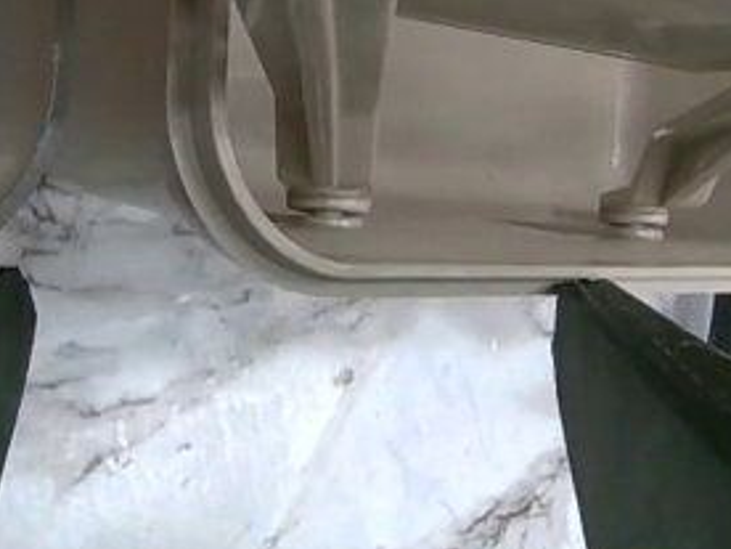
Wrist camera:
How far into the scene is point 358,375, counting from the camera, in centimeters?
26.5 centimeters

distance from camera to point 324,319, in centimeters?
25.8 centimeters

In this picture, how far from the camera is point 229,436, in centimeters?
24.3 centimeters

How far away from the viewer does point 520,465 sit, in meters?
0.300 meters

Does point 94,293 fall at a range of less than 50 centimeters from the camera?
yep

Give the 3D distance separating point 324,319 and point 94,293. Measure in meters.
0.060 meters

